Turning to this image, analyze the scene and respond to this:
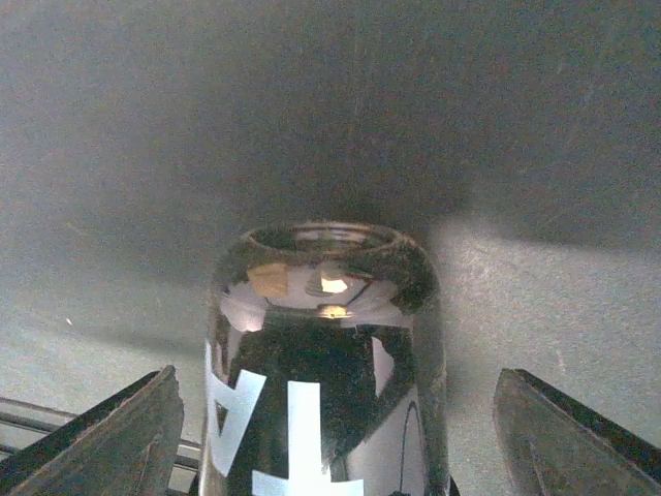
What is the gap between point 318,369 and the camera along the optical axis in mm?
89

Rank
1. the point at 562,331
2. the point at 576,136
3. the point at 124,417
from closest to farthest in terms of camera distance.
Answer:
the point at 124,417, the point at 576,136, the point at 562,331

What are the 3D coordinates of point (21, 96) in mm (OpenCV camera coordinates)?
(-122, -61, 160)

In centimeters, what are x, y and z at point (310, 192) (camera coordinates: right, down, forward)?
(-0.6, -2.0, 14.5)

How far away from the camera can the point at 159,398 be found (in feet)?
0.27

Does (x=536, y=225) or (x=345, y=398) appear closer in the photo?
(x=345, y=398)

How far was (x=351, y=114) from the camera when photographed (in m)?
0.13

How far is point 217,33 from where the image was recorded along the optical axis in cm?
13.2

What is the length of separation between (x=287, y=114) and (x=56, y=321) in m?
0.17

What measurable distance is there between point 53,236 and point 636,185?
0.23m

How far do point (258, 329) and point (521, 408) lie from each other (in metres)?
0.06

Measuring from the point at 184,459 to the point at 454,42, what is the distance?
23.3 centimetres

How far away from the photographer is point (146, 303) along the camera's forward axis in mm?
185

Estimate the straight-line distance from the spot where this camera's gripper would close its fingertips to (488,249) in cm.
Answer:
7.4

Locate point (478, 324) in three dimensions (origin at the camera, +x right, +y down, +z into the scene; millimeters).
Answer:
(56, 28, 148)

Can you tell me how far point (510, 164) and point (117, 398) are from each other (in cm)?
12.2

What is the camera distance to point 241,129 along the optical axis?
5.60 inches

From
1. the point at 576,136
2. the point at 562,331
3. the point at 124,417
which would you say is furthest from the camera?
the point at 562,331

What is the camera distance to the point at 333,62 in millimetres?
127

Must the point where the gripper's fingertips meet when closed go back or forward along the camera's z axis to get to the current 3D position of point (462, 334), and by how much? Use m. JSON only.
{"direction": "forward", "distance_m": 0.056}

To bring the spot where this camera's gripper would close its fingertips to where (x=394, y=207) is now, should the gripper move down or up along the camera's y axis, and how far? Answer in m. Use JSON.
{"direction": "up", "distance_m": 0.048}

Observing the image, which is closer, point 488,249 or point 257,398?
point 257,398

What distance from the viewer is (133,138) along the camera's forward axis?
0.506 ft

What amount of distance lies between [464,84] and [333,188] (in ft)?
0.17

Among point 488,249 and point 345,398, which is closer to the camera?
point 345,398

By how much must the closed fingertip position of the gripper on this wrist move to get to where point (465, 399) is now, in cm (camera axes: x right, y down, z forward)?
(5.3, 2.7, 6.6)

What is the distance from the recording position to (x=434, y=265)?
0.471 ft
